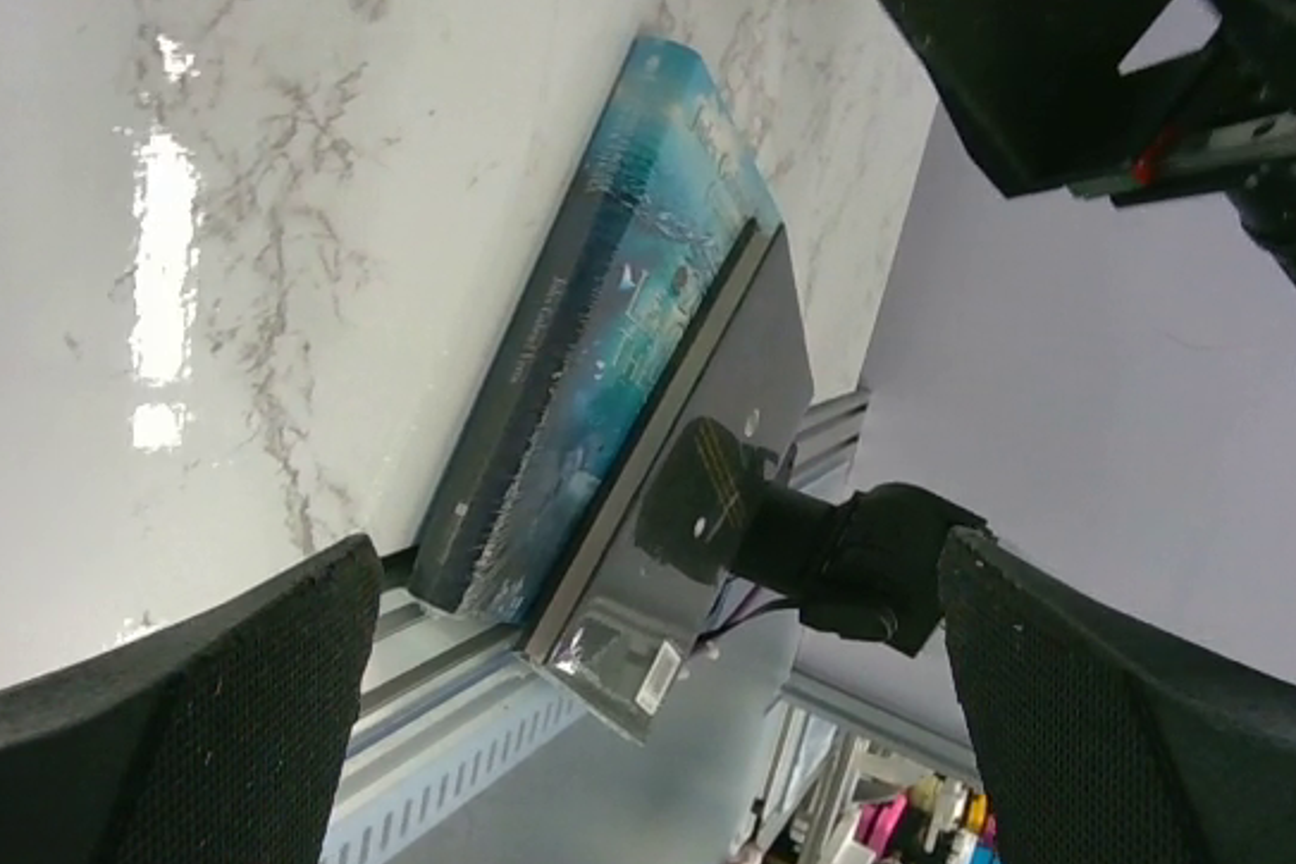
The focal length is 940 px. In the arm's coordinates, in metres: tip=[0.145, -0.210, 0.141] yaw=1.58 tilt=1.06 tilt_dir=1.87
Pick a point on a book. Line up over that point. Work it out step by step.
Book: at (662, 194)
Where the gripper would land: (118, 339)
Gap right in the image ≈ 0.190 m
Gap up in the image ≈ -0.027 m (measured in the arm's xy plane; from this camera angle, the point appears above the landing spot)
Image right, in the arm's axes = (cos(yaw), sin(yaw)) = (cos(1.58), sin(1.58)) = (-0.009, 1.000)
Image up, in the arm's axes = (-sin(yaw), cos(yaw)) = (-1.000, -0.009)
Move = gap right × image right + gap up × image up = 0.190 × (-0.009, 1.000) + (-0.027) × (-1.000, -0.009) = (0.025, 0.190) m
New position = tip + move = (0.145, -0.210) + (0.025, 0.190) = (0.170, -0.020) m
Length of the move = √(0.025² + 0.190²) = 0.192 m
Lined up before moving (within 0.02 m)? 0.192 ≥ 0.02, so no
